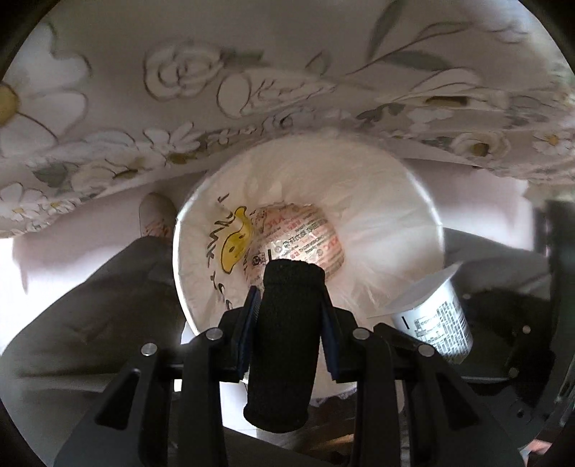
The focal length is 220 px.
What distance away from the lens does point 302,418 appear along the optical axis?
7.5cm

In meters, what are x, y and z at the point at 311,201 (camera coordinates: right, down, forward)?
(0.036, -0.063, 0.370)

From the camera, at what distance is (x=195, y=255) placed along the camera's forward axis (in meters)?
0.196

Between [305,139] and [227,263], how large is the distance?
214 millimetres

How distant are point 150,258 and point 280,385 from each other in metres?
0.265

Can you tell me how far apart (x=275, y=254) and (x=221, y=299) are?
8.35 inches

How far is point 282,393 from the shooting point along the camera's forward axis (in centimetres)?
8.0

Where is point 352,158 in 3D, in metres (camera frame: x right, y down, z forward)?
(0.059, -0.076, 0.192)

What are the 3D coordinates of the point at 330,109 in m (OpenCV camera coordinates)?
(0.028, -0.090, 0.133)

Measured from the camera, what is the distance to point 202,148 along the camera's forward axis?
151 millimetres

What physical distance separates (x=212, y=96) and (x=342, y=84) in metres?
0.061

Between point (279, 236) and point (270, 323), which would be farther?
point (279, 236)

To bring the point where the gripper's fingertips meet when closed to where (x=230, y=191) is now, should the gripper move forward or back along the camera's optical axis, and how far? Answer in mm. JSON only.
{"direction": "forward", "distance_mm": 67}

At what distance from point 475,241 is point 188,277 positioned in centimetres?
40.1

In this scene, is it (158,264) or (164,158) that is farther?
(158,264)

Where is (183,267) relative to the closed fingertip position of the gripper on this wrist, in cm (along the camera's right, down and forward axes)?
(-8.8, -1.1, 3.5)

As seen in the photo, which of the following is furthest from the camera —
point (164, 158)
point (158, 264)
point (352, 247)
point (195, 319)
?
point (352, 247)

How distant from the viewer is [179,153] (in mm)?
143

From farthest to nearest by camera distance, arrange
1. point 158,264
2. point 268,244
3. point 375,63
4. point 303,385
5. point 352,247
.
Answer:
point 268,244 → point 352,247 → point 158,264 → point 303,385 → point 375,63

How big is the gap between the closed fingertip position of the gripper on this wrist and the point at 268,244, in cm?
31.5

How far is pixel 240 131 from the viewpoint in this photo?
0.495 feet

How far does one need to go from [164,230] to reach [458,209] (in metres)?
0.748

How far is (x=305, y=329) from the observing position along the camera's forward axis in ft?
0.314

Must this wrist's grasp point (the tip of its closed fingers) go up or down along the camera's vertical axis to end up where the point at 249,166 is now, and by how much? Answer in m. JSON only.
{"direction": "up", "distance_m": 0.095}

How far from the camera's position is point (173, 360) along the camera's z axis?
6.5 cm

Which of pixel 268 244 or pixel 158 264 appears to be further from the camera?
pixel 268 244

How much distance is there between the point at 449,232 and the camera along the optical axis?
31.5 cm
